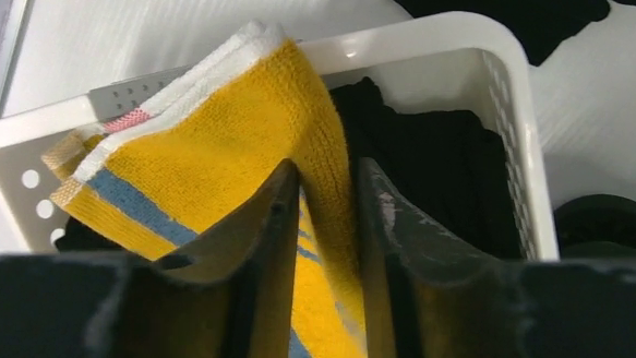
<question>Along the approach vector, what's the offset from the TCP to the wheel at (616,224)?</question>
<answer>0.009 metres</answer>
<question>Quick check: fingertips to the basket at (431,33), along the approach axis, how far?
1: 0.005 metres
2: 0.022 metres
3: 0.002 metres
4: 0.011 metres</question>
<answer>2</answer>
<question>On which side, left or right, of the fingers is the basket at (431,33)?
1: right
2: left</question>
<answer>1</answer>
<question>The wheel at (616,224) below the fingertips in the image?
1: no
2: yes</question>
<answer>2</answer>
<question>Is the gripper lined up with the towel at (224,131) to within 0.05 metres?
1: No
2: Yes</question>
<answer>2</answer>
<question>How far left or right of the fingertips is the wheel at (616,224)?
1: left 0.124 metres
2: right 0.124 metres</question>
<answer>2</answer>
